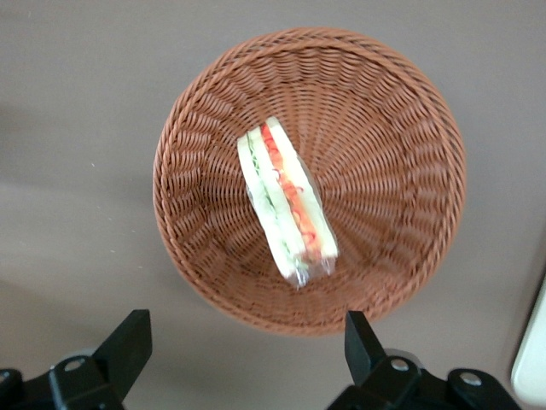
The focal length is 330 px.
Q: Pixel (286, 351) vs the basket at (402, 129), which is nearer the lens?
A: The basket at (402, 129)
Q: For this image, is pixel (199, 231) less than 200 mm away from the camera?
A: Nope
Q: I'm wondering how far the basket at (402, 129) is from pixel (256, 139). Answer in mm.
A: 148 mm
Q: Which object, pixel (150, 248) or pixel (256, 139), has more distance to the camera?
A: Pixel (150, 248)
Q: How far off is pixel (357, 204) from whoever took this picture? Answer in mm.
A: 353 mm
Q: what depth is pixel (322, 159) at
Answer in mm.
A: 341 mm
Q: Would pixel (432, 69) be more than 200 mm from the camera in this shot?
A: Yep
